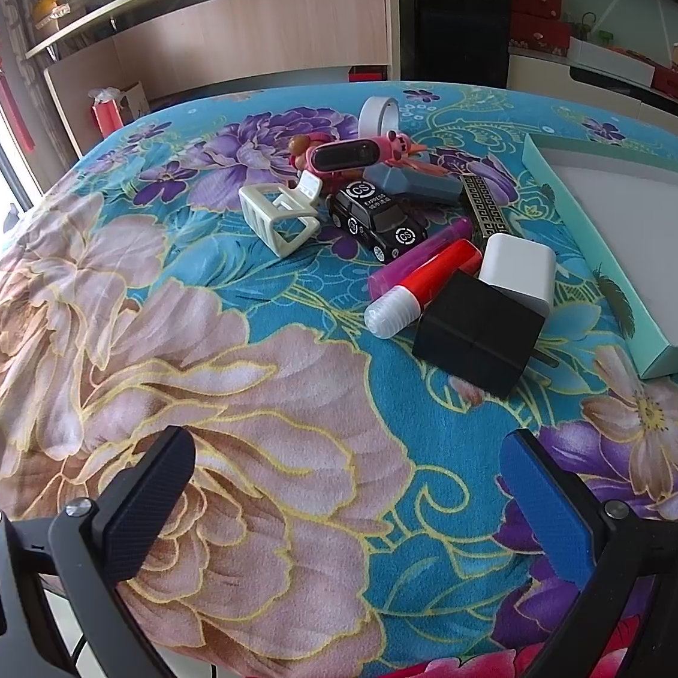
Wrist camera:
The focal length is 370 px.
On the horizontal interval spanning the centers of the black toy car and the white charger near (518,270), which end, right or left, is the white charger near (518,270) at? Right.
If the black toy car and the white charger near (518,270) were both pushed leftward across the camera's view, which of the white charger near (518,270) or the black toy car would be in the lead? The black toy car.
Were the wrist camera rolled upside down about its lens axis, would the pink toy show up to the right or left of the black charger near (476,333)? Right.
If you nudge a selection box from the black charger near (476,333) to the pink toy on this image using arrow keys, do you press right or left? Left.
